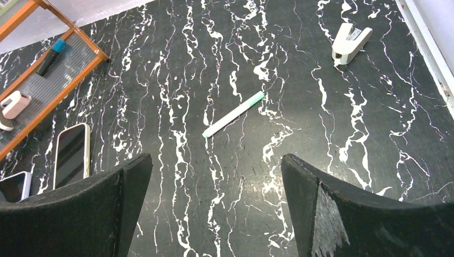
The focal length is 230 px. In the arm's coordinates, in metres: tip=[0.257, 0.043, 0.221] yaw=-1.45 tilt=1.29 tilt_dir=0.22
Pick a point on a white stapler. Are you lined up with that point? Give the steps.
White stapler: at (352, 38)
Going straight down, the gripper lands at: (267, 196)
Gap right in the image ≈ 0.154 m
Gap up in the image ≈ 0.227 m
Image right, in the arm's axes = (cos(yaw), sin(yaw)) = (cos(-1.45), sin(-1.45)) = (0.121, -0.993)
Image up, in the arm's axes = (-sin(yaw), cos(yaw)) = (0.993, 0.121)
Move = gap right × image right + gap up × image up = 0.154 × (0.121, -0.993) + 0.227 × (0.993, 0.121) = (0.244, -0.125) m
Target = tip + move = (0.257, 0.043) + (0.244, -0.125) = (0.501, -0.082) m
Distance to move = √(0.244² + (-0.125)²) = 0.274 m
Lined up (within 0.02 m)? 0.274 ≥ 0.02, so no
